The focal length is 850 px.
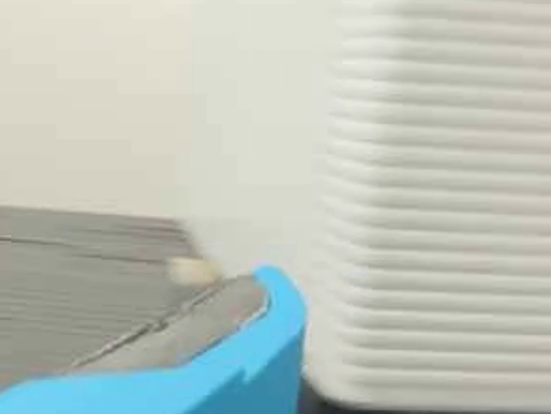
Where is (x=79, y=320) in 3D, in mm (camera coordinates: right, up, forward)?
(-125, -74, 537)

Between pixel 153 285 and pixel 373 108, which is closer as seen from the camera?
pixel 373 108

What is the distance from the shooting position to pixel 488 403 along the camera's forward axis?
0.330 metres

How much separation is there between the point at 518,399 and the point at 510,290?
0.042 m

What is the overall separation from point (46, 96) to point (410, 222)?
82.3 centimetres

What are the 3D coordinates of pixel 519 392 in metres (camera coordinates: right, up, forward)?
(0.089, -0.068, 0.331)

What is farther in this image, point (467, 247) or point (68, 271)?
point (68, 271)

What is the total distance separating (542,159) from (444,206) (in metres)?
0.037

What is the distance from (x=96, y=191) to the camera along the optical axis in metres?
1.064

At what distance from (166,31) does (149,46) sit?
0.028 metres

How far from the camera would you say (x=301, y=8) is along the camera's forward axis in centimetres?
37.4

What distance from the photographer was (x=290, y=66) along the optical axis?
1.277ft

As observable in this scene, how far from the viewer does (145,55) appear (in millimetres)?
1044

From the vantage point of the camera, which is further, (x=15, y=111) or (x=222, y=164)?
(x=15, y=111)

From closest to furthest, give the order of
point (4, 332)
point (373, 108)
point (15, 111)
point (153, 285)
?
point (373, 108) → point (4, 332) → point (153, 285) → point (15, 111)

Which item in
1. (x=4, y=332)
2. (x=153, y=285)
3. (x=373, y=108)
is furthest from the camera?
(x=153, y=285)

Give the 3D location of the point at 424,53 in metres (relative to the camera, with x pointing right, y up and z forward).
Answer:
(0.050, 0.052, 0.297)

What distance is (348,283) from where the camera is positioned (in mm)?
318

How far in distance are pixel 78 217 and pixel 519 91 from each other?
2.231 feet

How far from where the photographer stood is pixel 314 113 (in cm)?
35.4

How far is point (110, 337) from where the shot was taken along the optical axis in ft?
1.669

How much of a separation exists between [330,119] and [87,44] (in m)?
0.770

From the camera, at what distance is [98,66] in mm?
1043
